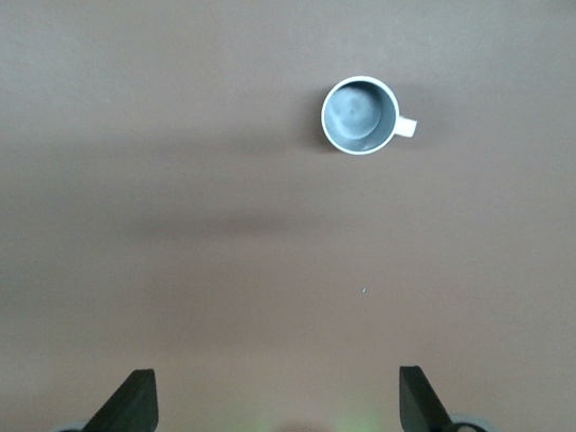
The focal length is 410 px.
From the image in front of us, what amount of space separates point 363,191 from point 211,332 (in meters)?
0.327

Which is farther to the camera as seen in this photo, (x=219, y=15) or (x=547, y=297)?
(x=547, y=297)

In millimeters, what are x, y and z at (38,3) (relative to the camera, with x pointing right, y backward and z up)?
(-309, -528, 264)

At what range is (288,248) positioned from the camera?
1.976 ft

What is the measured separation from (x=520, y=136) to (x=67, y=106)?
60.1 centimetres

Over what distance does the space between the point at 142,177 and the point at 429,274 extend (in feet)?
1.425

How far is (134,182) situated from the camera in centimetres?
59.2

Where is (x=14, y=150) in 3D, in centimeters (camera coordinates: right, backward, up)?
(-38.2, -59.2, 9.1)

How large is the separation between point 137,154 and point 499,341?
0.607 m

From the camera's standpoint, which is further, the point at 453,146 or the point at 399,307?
the point at 399,307

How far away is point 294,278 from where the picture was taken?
61.7 cm

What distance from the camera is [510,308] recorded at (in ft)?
1.973

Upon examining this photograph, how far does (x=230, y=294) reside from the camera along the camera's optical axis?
2.083ft

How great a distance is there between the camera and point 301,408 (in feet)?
2.272

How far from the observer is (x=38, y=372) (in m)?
0.716

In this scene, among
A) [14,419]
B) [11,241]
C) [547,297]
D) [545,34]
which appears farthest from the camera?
[14,419]

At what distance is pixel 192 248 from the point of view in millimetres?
616

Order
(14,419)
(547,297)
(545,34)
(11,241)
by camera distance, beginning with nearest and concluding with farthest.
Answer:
(545,34), (547,297), (11,241), (14,419)

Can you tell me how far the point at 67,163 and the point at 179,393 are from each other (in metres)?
0.411

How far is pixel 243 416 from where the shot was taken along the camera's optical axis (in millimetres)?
708

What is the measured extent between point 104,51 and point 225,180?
0.223 m

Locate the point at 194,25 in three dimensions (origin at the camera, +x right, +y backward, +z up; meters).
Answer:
(-0.115, -0.519, 0.237)
